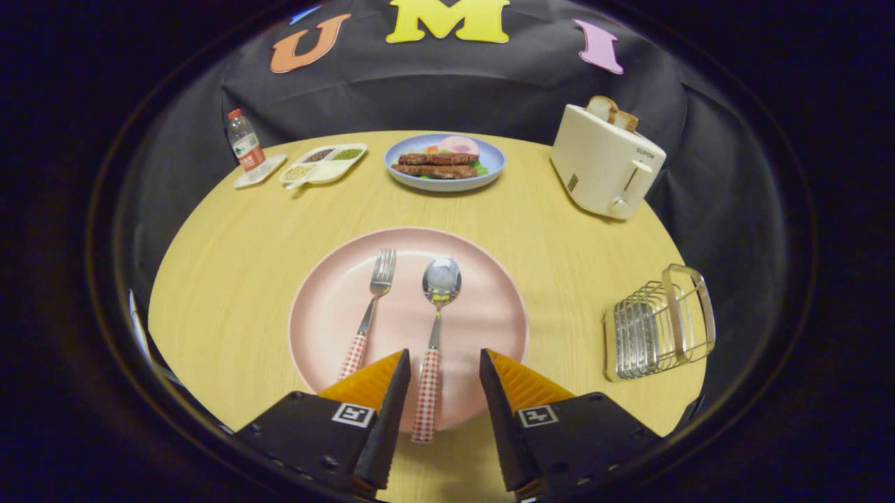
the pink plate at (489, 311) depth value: 0.194 m
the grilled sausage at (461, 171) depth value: 0.290 m
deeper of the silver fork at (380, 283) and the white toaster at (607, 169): the white toaster
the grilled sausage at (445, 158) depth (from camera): 0.306 m
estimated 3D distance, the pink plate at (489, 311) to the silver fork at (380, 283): 0.104 m
